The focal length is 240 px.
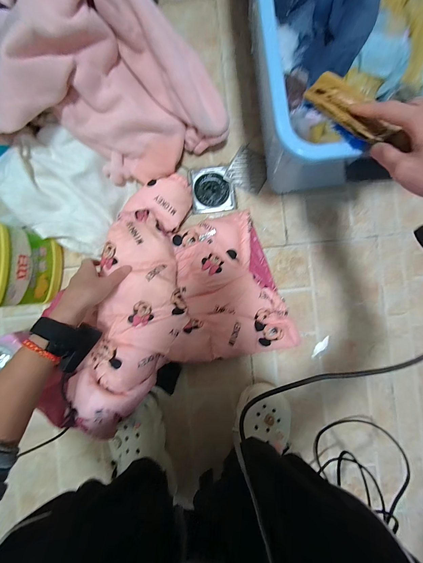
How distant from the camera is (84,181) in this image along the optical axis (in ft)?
1.576

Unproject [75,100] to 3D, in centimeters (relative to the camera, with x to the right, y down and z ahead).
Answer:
(-23.6, -31.4, 41.9)

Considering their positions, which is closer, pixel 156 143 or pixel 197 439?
pixel 156 143

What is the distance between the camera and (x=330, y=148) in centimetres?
30.4

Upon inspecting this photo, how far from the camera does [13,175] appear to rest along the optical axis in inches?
17.40

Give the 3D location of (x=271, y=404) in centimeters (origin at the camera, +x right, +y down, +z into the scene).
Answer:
(11.8, 24.1, 47.4)

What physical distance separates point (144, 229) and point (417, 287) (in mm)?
602

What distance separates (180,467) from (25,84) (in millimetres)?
740

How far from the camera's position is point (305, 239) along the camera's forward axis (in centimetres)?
54.4

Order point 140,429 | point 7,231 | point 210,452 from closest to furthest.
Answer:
point 7,231 → point 140,429 → point 210,452

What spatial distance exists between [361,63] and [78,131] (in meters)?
0.492

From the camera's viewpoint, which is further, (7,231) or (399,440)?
(399,440)

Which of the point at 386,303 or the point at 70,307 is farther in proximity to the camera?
the point at 386,303

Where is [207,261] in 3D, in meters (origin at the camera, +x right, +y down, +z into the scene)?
(-0.008, -0.041, 0.486)

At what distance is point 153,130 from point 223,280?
0.325m

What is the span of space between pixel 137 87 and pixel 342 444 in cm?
87.4

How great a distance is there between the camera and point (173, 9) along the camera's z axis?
55.3 cm

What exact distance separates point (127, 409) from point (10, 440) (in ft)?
0.687

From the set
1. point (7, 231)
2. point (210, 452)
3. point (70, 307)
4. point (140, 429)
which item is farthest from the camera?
point (210, 452)

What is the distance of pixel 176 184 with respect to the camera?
0.495 metres

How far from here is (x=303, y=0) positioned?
42.1cm

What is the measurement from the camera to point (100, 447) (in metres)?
0.549

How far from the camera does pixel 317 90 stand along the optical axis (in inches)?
11.72
